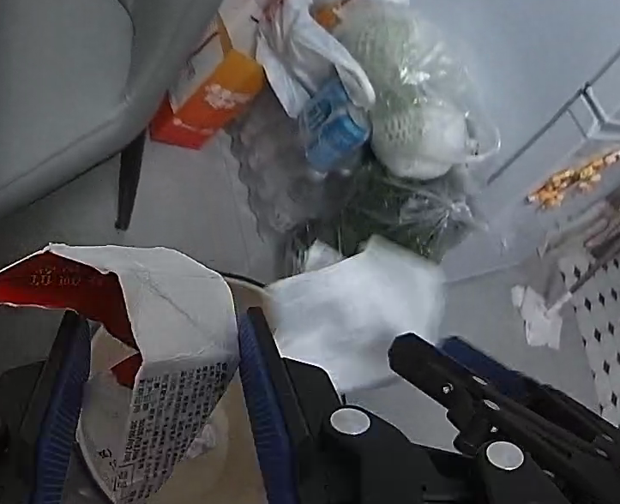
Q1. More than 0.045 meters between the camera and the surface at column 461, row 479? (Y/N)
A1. Y

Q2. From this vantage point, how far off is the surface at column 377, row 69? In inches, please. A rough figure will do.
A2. 29 inches

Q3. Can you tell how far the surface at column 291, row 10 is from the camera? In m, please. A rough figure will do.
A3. 0.76 meters

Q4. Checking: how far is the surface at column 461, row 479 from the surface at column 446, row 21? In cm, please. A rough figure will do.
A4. 90 centimeters

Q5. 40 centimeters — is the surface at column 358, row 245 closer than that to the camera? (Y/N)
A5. N

